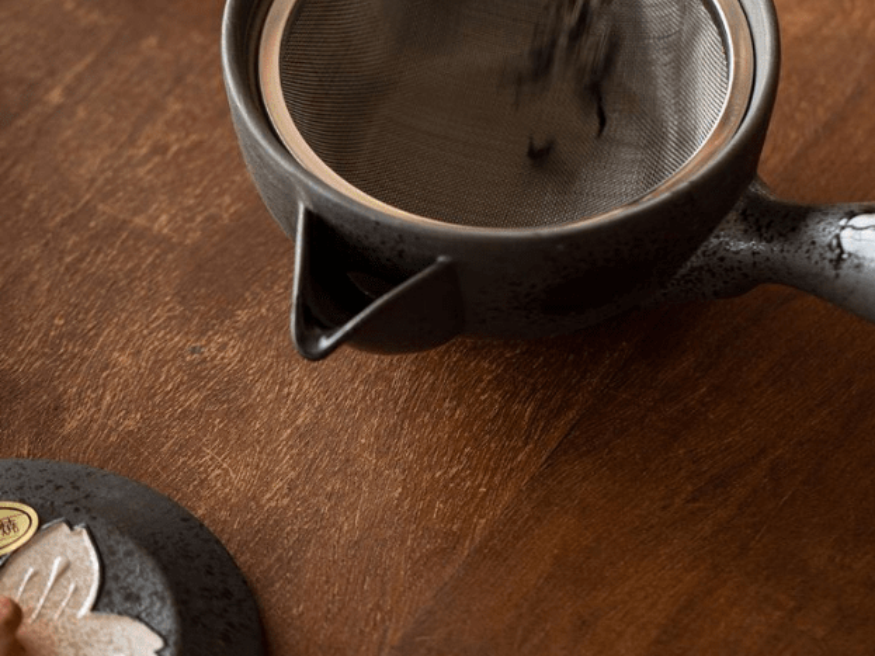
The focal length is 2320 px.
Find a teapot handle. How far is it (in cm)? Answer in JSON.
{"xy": [874, 264], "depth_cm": 36.3}
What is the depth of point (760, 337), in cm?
40.7
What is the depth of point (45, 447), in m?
0.39
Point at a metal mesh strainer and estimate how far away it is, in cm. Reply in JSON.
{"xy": [461, 48], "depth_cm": 43.4}
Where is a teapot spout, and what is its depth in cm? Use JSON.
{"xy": [363, 309], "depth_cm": 36.7}
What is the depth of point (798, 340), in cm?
40.7
